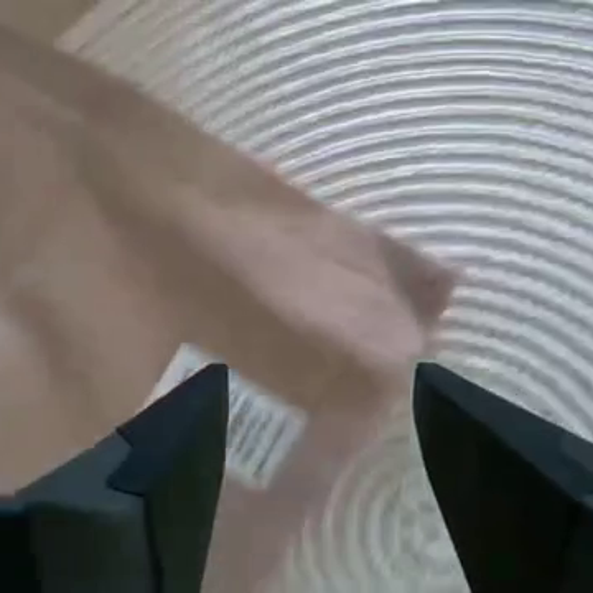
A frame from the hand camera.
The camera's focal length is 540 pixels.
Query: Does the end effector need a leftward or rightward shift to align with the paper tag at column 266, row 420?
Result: left
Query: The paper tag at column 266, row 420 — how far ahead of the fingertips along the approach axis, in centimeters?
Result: 3.1 cm
